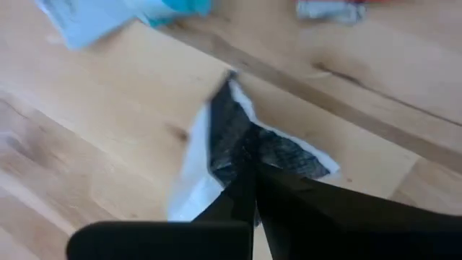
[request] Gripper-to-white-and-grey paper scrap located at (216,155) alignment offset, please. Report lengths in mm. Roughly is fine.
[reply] left by 18 mm; up by 3 mm
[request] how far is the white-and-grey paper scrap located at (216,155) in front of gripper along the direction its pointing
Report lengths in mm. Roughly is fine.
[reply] 9 mm
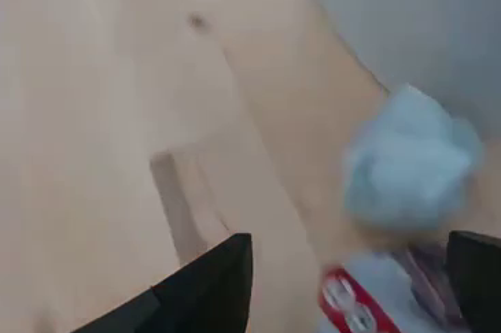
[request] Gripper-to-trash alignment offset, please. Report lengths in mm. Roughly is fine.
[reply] right by 17 mm; up by 15 mm
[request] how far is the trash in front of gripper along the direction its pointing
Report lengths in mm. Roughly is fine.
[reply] 16 mm
